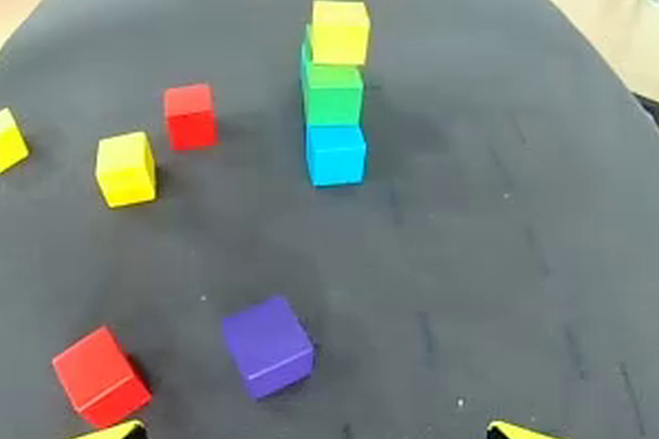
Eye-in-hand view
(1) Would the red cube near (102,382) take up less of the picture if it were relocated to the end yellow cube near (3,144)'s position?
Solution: yes
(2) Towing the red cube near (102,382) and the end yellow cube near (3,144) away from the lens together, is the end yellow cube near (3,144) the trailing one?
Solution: no
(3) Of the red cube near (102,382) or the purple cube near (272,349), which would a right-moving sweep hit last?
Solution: the purple cube
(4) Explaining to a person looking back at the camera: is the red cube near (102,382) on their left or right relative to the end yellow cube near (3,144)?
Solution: left
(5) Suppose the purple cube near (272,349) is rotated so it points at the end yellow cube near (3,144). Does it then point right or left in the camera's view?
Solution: left
